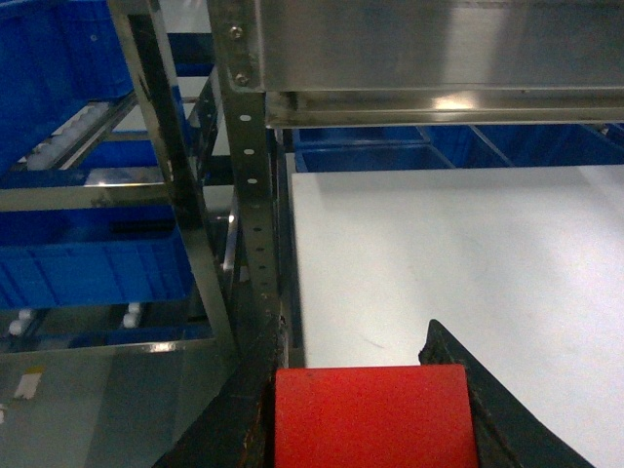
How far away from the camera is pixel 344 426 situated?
0.065 meters

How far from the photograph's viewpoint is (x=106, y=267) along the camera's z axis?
808mm

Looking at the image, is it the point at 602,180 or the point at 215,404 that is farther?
the point at 602,180

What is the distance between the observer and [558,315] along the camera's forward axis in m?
0.319

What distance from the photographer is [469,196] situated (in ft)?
1.358

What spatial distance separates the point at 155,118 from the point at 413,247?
312mm

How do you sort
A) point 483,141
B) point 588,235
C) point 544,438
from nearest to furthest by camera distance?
point 544,438
point 588,235
point 483,141

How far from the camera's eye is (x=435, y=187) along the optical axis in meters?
0.421

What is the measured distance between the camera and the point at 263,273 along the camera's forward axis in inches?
28.56

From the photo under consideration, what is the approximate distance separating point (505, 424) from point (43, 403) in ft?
4.163

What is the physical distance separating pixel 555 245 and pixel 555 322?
9.0cm

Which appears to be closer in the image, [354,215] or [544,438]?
[544,438]

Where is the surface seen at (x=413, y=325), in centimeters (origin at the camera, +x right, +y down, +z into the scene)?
(7.5, 6.5, 30.6)

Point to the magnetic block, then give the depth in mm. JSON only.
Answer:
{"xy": [370, 418], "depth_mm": 65}

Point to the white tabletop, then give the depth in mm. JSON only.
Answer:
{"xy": [468, 264], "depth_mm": 351}

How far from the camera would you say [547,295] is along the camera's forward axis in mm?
331

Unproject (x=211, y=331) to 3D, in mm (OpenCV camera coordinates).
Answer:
(-235, 196, 853)

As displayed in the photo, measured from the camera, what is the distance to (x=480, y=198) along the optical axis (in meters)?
0.412

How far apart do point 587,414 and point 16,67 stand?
2.397 feet
